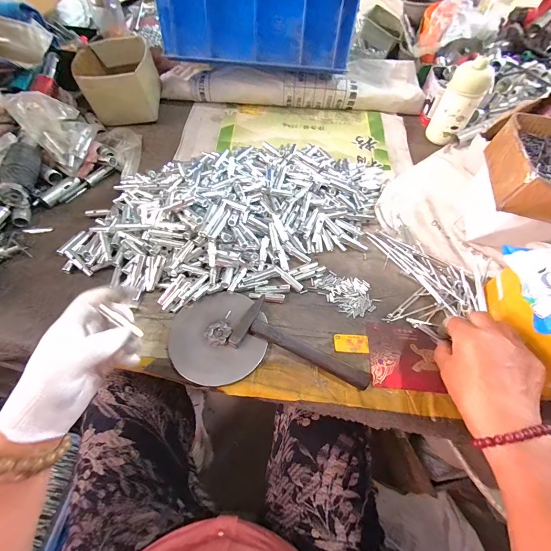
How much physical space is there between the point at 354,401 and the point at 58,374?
0.307m

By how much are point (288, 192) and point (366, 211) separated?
0.452 feet

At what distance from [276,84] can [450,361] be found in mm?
643

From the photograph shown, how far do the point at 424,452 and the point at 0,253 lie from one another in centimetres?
89.7

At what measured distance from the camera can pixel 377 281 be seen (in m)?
0.436

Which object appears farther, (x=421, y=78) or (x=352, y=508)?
(x=421, y=78)

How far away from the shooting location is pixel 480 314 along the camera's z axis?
1.087 ft

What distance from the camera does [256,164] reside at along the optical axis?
54.7cm

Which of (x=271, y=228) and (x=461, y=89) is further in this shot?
(x=461, y=89)

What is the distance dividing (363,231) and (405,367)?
22.6 cm

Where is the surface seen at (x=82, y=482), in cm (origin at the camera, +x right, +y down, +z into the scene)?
(-26.4, 28.3, 39.0)

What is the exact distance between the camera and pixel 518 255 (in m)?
0.330

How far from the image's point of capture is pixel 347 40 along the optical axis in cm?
55.7

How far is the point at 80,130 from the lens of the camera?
0.518m

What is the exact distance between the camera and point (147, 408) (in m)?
0.428

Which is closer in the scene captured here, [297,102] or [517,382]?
[517,382]

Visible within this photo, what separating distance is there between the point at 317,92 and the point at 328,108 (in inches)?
1.85

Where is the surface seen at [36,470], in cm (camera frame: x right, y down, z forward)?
(-21.9, 17.8, 26.1)

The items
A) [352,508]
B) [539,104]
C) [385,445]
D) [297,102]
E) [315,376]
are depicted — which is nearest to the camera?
[315,376]

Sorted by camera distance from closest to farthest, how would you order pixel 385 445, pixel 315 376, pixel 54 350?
pixel 54 350 < pixel 315 376 < pixel 385 445

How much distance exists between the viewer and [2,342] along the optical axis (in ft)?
1.221

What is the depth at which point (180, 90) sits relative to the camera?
0.658 m

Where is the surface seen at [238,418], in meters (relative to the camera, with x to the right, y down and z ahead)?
(-0.111, 0.430, 0.854)
